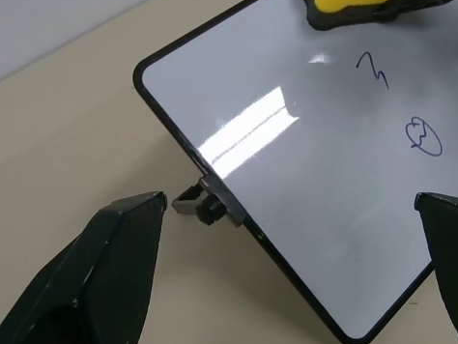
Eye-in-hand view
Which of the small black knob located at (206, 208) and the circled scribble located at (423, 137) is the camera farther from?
The farther one is the circled scribble.

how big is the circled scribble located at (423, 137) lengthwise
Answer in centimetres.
Roughly 3.0 cm.

